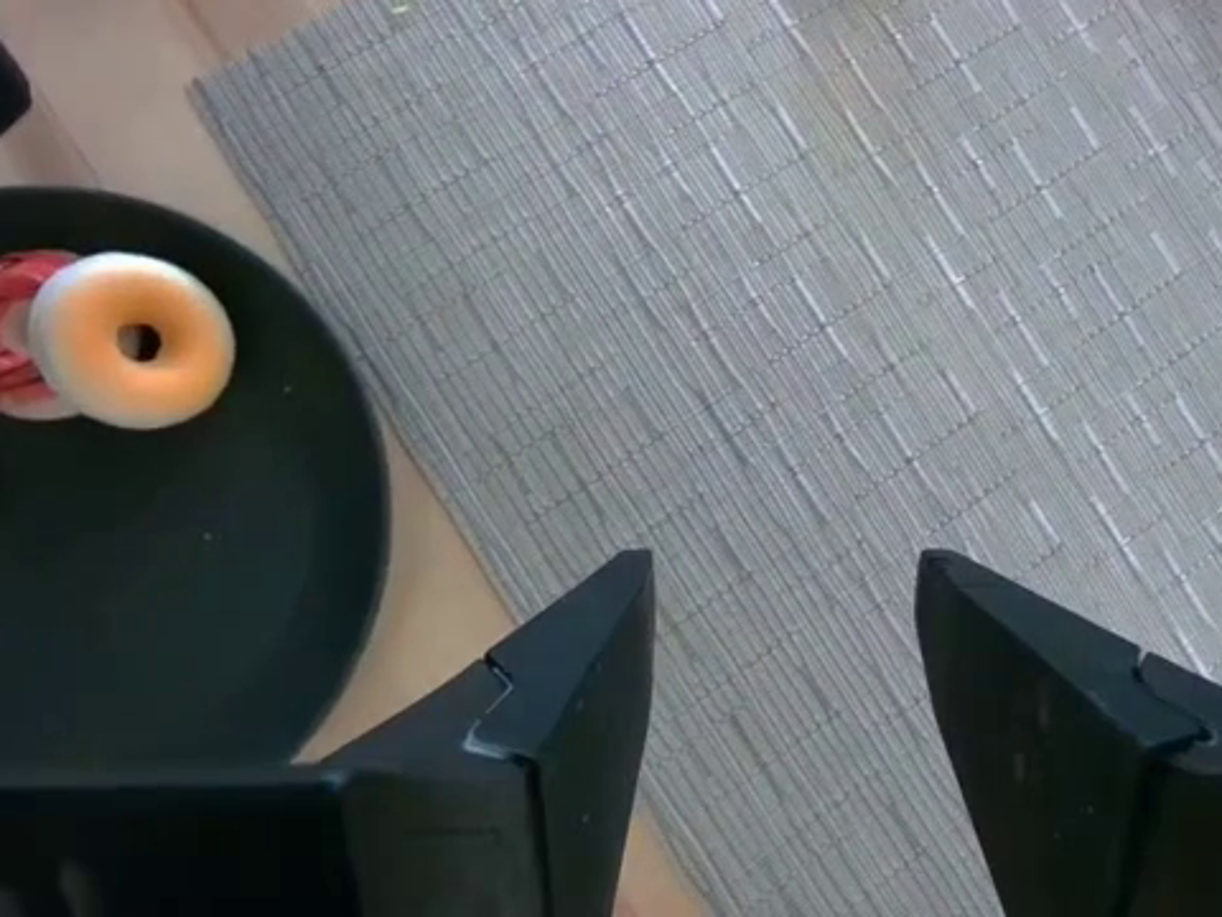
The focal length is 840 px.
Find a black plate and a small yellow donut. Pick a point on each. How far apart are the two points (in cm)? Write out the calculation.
Black plate: pixel (148, 602), depth: about 25.0 cm
Small yellow donut: pixel (113, 294), depth: about 23.5 cm
Gap in the image plane: about 9.0 cm
Depth gap = 25.0 - 23.5 = 1.5 cm
Total distance = sqrt(gap in the image plane^2 + depth gap^2) = sqrt(9.0^2 + 1.5^2) = 9.1 cm
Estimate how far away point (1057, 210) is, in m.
0.303
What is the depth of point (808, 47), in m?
0.297
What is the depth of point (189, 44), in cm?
27.3
